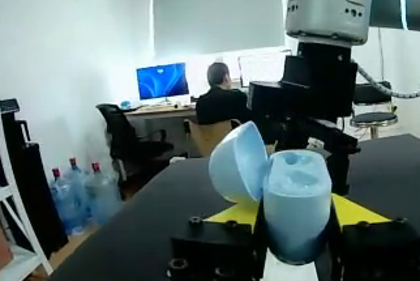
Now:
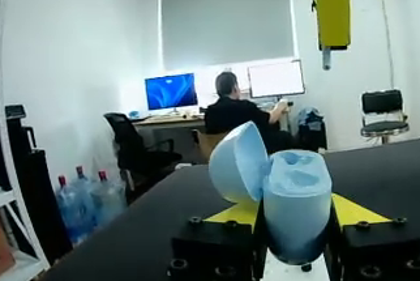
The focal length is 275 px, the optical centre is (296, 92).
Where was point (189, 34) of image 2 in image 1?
[180, 23]
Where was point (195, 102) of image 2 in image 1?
[186, 91]
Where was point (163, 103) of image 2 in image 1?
[155, 93]
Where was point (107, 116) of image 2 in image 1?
[100, 107]
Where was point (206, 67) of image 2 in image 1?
[197, 56]
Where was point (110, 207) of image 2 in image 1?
[103, 198]
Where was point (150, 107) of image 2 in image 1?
[142, 97]
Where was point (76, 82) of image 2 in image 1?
[68, 74]
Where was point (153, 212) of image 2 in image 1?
[151, 207]
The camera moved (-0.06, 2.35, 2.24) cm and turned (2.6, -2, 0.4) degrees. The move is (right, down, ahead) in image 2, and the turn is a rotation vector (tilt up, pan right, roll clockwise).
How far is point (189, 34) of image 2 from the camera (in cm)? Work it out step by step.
In image 1: (180, 23)
Lens distortion: too large to triangulate
Depth by eye ≈ 294.0 cm
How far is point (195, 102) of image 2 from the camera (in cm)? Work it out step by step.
In image 1: (186, 91)
Lens distortion: too large to triangulate
Depth by eye ≈ 279.0 cm
